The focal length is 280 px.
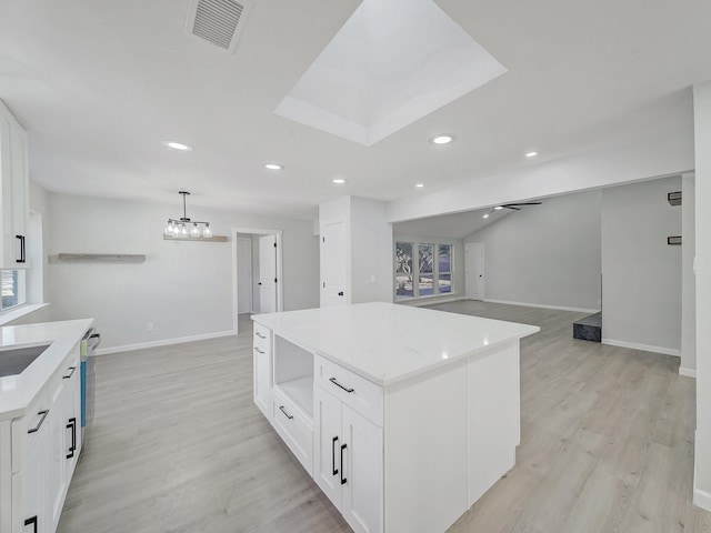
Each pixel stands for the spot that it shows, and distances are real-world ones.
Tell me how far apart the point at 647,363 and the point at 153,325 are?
6947 mm

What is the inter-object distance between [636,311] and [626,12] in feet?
15.3

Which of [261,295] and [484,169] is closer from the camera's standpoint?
[484,169]

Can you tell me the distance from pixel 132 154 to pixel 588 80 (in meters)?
3.36

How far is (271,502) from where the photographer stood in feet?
5.13

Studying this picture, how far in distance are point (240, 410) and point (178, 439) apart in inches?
19.7

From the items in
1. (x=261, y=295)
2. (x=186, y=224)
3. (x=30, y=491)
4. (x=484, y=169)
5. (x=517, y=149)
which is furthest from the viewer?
(x=261, y=295)

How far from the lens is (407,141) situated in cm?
225

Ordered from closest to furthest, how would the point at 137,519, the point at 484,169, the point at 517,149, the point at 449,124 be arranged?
the point at 137,519 < the point at 449,124 < the point at 517,149 < the point at 484,169

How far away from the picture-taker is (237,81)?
58.0 inches

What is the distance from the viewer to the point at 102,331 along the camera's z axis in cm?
412

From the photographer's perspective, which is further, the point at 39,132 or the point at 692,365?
the point at 692,365

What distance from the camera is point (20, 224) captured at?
1856 millimetres

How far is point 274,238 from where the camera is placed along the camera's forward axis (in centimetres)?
600

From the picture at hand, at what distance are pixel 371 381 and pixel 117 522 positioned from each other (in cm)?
156

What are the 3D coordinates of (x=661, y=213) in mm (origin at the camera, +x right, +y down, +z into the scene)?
(4286, -739, 3955)

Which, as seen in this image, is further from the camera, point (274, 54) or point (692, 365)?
point (692, 365)

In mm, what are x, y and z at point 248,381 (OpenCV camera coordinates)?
(-1191, 1278, 3139)

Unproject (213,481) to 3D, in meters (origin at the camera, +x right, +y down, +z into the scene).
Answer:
(-0.86, 1.30, 1.71)

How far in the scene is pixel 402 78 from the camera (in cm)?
188

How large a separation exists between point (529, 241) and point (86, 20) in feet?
30.9

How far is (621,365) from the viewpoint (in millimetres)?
3490

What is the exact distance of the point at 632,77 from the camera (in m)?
1.49
